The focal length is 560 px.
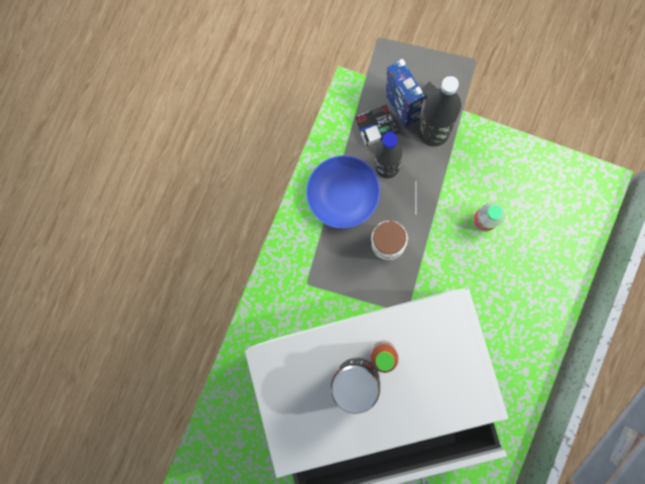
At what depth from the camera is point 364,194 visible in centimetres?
135.4

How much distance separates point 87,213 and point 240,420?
1.230 meters

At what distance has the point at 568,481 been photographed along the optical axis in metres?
1.876

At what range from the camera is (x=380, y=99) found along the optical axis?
1382 millimetres

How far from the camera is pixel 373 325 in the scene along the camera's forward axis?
1.068 meters

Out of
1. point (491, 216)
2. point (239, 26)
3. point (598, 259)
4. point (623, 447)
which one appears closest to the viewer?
point (491, 216)

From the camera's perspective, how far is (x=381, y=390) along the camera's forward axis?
3.457 ft

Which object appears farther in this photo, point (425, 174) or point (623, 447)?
point (623, 447)

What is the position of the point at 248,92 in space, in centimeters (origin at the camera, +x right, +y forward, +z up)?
(-28.8, 215.6, 58.1)

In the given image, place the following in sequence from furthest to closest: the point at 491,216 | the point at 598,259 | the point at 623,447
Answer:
the point at 623,447 > the point at 598,259 > the point at 491,216

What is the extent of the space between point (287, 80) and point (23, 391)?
61.45 inches

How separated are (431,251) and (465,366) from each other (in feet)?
1.167

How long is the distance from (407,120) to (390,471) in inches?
30.40

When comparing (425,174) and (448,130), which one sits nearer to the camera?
(448,130)

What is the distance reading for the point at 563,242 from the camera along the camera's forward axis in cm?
130.2

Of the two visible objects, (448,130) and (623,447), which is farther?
(623,447)

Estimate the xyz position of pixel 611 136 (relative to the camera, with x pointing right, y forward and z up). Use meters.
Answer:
(1.042, 2.004, 0.380)

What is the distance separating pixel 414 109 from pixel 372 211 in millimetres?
251

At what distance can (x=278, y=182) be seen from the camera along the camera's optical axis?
2106 millimetres

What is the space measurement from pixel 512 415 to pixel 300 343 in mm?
553

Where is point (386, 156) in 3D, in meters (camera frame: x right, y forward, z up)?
(0.138, 1.196, 0.183)

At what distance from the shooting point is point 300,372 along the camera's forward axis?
1.072m

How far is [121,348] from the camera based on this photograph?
2095mm
